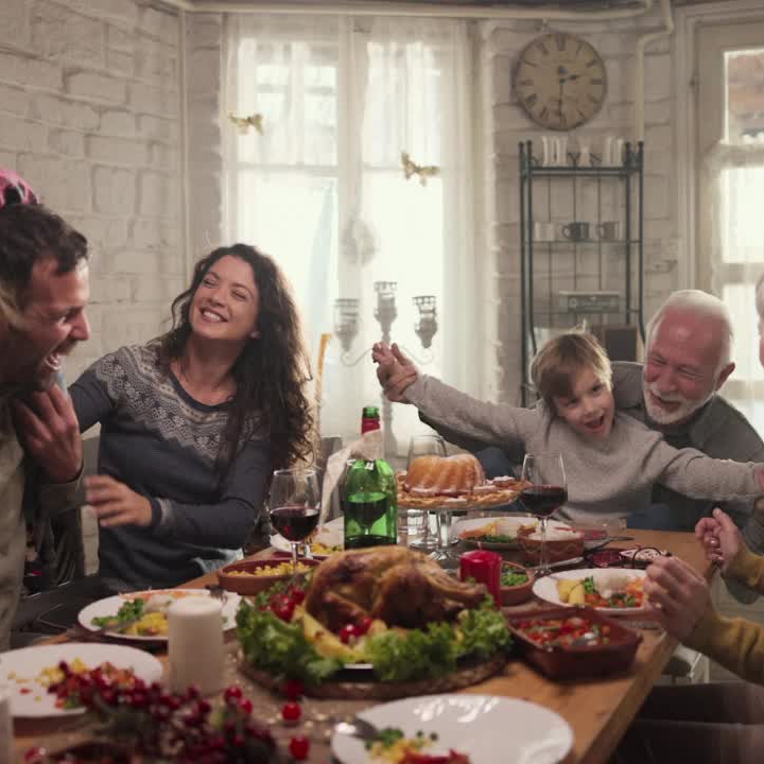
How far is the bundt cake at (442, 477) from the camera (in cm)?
239.6
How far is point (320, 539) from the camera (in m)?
2.293
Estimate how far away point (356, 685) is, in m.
1.422
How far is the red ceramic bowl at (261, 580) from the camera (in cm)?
190.5
